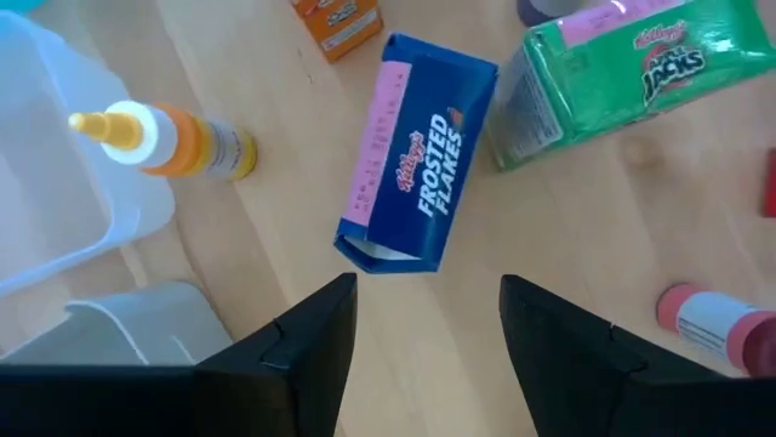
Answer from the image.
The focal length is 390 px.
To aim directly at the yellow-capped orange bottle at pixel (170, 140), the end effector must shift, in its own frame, up.
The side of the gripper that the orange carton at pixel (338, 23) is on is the left.
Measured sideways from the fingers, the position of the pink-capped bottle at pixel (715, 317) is 0.16 m to the right.
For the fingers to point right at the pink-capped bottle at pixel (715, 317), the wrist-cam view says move down.
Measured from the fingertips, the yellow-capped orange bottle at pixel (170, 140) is 0.14 m away.
